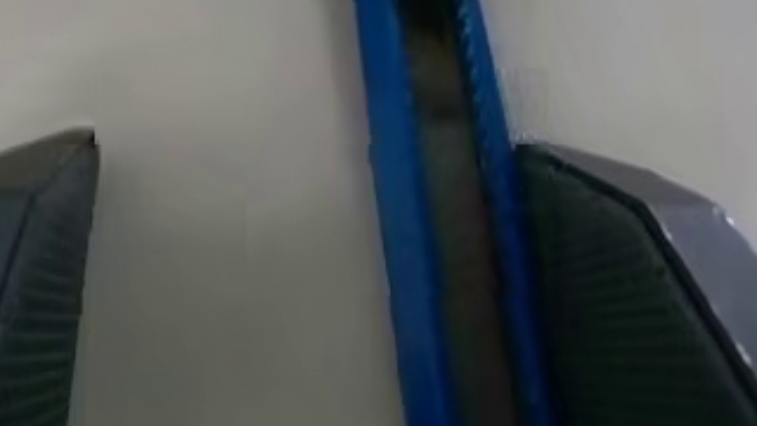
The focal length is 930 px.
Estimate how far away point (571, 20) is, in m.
0.113
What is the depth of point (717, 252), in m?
0.070
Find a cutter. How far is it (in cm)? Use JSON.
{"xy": [422, 133], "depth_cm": 9.8}
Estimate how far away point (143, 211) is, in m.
0.101
